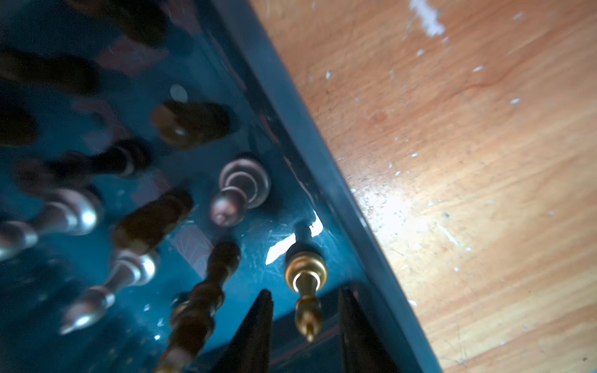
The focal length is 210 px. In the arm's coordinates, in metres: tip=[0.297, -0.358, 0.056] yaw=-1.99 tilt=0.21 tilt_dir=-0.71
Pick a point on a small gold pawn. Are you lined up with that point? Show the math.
Small gold pawn: pixel (305, 273)
Spot straight below the gripper: (299, 263)
Offset right in the image: about 0.004 m
Offset up in the image: about -0.005 m
Image right, in the arm's axes = (cos(yaw), sin(yaw)) = (cos(-1.99), sin(-1.99)) = (-0.407, -0.913)
Image up, in the arm's axes = (-sin(yaw), cos(yaw)) = (0.913, -0.407)
Move = offset right * image right + offset up * image up = 0.004 * (-0.407, -0.913) + (-0.005) * (0.913, -0.407) = (-0.006, -0.002) m
Target = tip + move = (0.297, -0.358) + (-0.006, -0.002) = (0.291, -0.360) m
Length of the move = sqrt((-0.006)^2 + (-0.002)^2) = 0.006 m
Lined up (within 0.02 m)? 0.006 < 0.02, so yes
